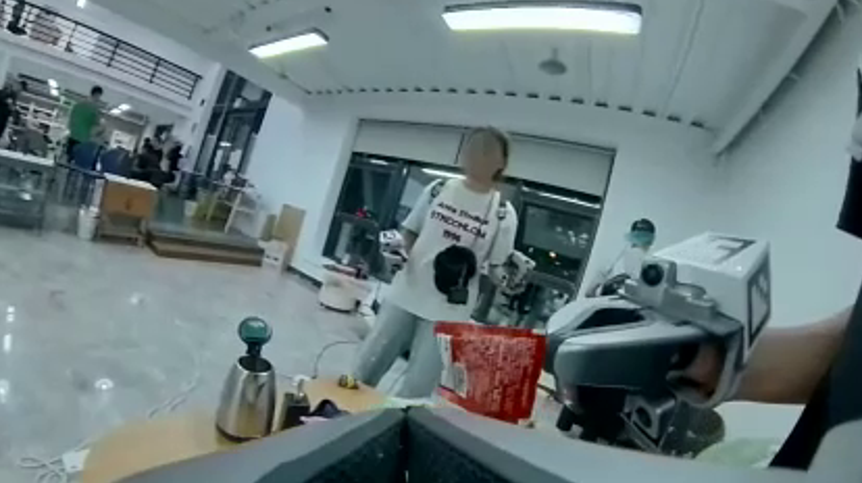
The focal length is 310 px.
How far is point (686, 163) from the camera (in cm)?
228.4
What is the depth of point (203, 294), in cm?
265.2
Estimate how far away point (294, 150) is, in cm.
484.4
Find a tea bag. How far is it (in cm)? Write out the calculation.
Pixel: (488, 367)
Edges: (443, 366), (538, 378)
Size in pixels = √((538 - 443)² + (378 - 366)²) = 96 px
Physical size ≈ 5.5 cm
Distance = focal length × physical size / size in pixels = 310 × 5.5 / 96 = 17.8 cm
